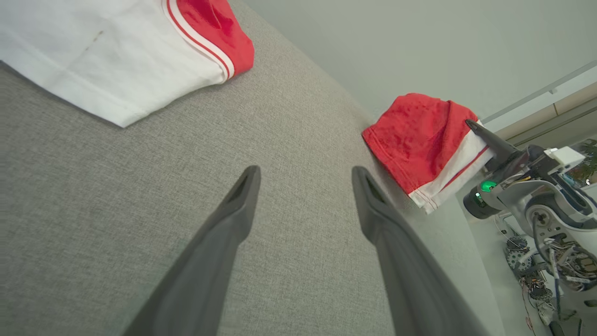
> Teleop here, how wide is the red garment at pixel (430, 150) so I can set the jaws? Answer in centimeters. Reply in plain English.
Maybe 14.8 centimetres.
